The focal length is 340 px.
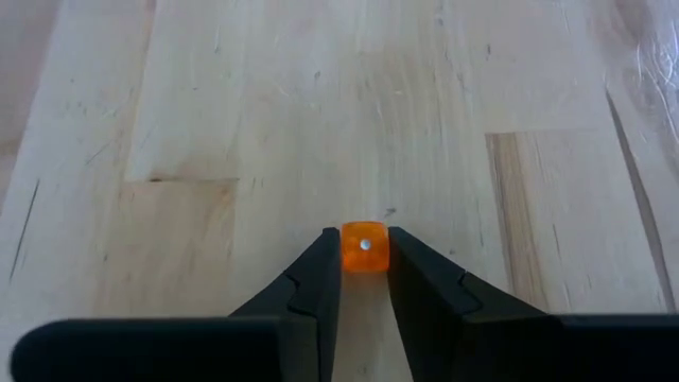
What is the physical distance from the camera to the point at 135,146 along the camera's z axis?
12.6cm

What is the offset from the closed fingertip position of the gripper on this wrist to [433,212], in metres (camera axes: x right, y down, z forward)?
(0.020, -0.011, 0.001)

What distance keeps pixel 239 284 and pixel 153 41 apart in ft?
0.344

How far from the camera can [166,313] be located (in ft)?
0.355

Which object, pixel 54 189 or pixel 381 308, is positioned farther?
pixel 54 189

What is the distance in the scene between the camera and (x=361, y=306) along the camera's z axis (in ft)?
0.339

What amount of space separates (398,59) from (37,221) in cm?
14.1

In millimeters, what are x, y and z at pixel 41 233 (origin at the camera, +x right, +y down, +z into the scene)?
(-103, 16, 120)

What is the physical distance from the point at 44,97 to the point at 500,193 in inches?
6.88

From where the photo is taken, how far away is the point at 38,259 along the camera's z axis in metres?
0.117

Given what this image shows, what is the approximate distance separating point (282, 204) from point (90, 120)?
84 millimetres

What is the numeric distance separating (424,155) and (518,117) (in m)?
0.035

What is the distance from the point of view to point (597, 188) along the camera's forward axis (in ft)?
0.353

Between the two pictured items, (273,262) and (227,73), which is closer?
(273,262)

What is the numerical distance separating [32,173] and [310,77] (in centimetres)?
10.9

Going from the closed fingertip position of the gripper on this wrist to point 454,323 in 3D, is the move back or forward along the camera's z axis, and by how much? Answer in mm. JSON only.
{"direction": "back", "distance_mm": 50}

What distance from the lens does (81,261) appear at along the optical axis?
115mm

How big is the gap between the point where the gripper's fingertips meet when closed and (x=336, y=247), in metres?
0.022

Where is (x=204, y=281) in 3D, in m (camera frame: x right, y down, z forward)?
(-0.042, 0.029, 0.110)

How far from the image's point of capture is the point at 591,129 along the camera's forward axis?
113 mm

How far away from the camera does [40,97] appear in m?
0.137

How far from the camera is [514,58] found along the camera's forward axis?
0.123m

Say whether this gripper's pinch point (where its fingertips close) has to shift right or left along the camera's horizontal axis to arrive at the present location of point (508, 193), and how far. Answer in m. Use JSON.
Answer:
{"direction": "right", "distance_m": 0.044}

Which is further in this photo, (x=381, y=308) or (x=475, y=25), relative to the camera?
(x=475, y=25)

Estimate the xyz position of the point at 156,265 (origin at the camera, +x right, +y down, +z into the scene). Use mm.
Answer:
(-59, 25, 113)
